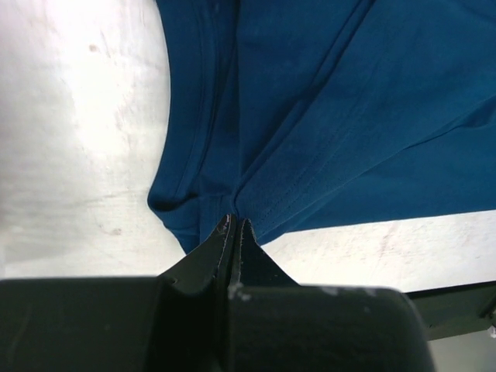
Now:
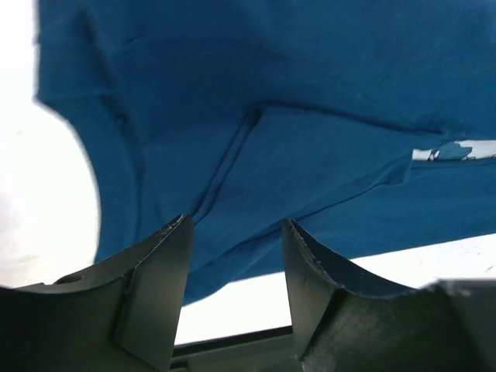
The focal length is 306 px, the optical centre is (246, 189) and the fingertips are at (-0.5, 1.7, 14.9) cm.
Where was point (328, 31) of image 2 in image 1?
out of view
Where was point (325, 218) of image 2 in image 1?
[399, 162]
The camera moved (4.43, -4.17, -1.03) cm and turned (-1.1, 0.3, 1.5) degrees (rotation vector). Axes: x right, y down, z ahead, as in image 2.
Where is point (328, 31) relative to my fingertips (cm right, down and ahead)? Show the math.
Match in image 1: out of view, so can't triangulate
Estimated depth ≈ 15.5 cm
Right of the camera = (x - centre x) × depth / focal length = (328 - 246) × 15.5 / 306 = 4.2 cm
Down from the camera = (y - centre y) × depth / focal length = (31 - 189) × 15.5 / 306 = -8.0 cm
From the fingertips = (right, down, depth) - fingertips = (4.2, -8.0, 15.5) - (-0.5, 1.7, 14.9) = (4.7, -9.7, 0.6) cm
Would the fingertips close on that exact spot? no
